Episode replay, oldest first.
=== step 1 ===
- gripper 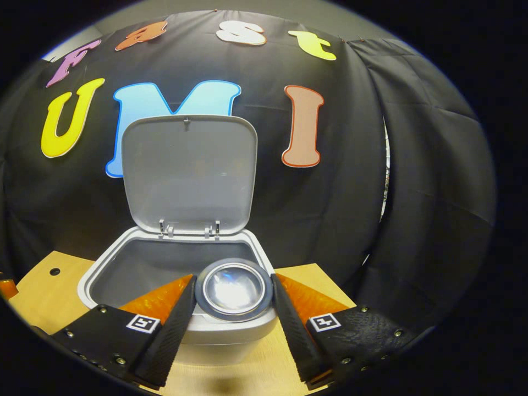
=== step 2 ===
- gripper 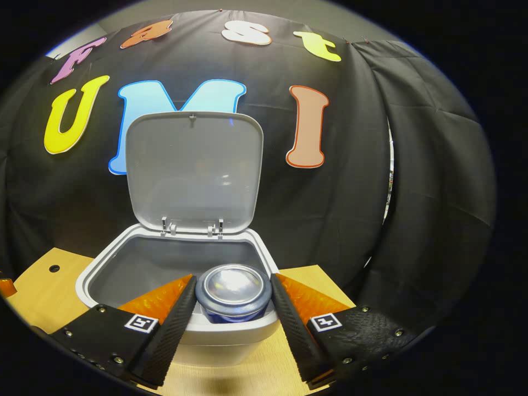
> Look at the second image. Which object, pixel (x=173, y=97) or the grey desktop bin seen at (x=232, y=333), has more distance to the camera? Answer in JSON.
{"result": "pixel (x=173, y=97)"}
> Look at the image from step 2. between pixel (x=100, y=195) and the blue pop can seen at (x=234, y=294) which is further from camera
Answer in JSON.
{"result": "pixel (x=100, y=195)"}
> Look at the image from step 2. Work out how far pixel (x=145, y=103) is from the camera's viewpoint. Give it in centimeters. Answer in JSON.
{"result_cm": 29.7}
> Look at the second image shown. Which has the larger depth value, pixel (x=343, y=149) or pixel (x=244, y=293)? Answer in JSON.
{"result": "pixel (x=343, y=149)"}
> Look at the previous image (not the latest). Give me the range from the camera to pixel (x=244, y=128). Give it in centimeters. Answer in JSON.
{"result_cm": 20.7}
